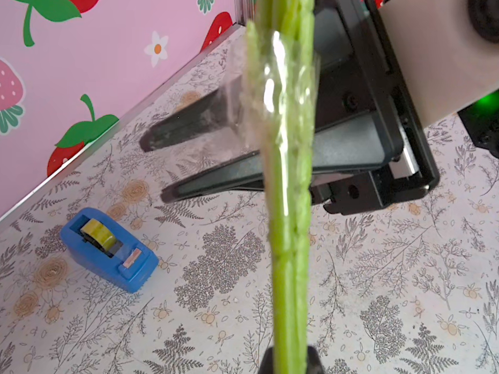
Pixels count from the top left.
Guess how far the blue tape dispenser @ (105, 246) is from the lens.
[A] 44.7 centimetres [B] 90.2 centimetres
A
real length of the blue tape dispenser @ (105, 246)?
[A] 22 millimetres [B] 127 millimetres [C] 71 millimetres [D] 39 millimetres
B
